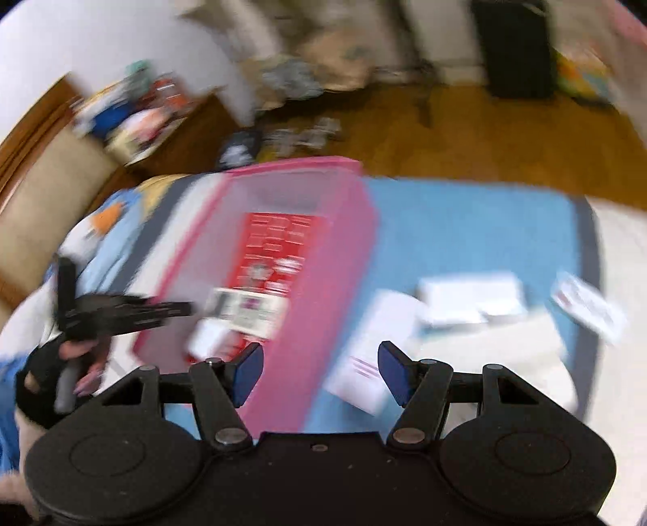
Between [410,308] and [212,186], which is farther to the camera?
[212,186]

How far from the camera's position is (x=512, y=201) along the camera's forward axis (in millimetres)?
312

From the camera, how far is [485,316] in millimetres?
244

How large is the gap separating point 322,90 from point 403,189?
1.23 meters

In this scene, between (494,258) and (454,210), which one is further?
(454,210)

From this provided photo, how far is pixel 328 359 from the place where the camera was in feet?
1.01

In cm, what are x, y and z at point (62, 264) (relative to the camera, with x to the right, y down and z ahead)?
(-24.8, -1.8, 21.4)

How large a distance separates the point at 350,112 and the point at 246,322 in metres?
1.40

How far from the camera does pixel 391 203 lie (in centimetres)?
39.7

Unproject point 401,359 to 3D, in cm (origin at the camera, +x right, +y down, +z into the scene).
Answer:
(3.0, 2.8, 10.5)

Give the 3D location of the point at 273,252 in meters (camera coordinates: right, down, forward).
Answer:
(-0.062, -0.042, 0.413)

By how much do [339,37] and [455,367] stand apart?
1.43 m

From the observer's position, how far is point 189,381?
8.4 centimetres

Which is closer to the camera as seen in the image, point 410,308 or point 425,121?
point 410,308

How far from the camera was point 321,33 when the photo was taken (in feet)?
3.49

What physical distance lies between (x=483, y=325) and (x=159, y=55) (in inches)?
66.57

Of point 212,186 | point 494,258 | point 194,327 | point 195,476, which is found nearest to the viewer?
point 195,476

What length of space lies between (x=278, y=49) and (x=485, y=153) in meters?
0.90

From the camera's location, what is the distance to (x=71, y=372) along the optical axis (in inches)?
9.55

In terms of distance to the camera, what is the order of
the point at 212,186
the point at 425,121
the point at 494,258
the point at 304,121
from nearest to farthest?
1. the point at 494,258
2. the point at 212,186
3. the point at 425,121
4. the point at 304,121

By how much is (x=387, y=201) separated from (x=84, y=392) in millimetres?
465

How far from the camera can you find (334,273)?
287 millimetres

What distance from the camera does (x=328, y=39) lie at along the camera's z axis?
1020 mm
